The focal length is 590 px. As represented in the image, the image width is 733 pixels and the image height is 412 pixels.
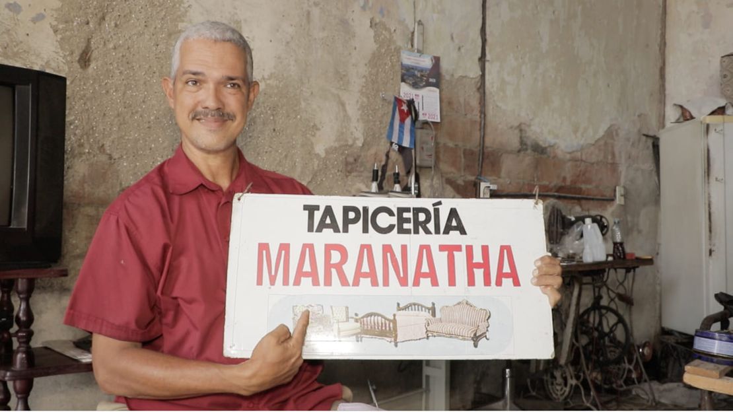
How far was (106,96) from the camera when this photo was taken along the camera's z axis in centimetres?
196

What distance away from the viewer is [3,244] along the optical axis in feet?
4.96

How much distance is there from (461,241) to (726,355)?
1562mm

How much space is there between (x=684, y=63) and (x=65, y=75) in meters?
4.79

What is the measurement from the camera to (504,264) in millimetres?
1370

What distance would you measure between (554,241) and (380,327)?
2615mm

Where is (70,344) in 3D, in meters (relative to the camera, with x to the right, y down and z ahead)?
(-0.86, 0.40, 1.72)

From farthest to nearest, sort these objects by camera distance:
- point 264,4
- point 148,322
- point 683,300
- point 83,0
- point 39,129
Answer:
point 683,300 > point 264,4 > point 83,0 > point 39,129 > point 148,322

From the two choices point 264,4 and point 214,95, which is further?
point 264,4

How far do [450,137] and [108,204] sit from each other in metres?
1.82

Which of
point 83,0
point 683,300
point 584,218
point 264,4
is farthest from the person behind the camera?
point 683,300

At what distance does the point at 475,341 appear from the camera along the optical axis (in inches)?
51.1

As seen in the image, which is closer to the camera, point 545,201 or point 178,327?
point 178,327

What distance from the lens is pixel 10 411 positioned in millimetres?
1496

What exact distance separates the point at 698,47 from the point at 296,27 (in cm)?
386

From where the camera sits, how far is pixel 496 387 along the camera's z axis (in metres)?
3.54

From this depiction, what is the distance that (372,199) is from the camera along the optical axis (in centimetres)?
137

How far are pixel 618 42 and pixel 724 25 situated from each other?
3.12 feet

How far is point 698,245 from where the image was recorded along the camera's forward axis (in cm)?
426

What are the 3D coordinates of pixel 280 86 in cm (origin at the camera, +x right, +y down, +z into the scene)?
(-36, -50, 247)

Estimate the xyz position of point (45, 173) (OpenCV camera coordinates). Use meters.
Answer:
(-0.87, -0.09, 1.60)

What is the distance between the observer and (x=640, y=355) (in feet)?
14.1

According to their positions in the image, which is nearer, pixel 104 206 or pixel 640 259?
pixel 104 206
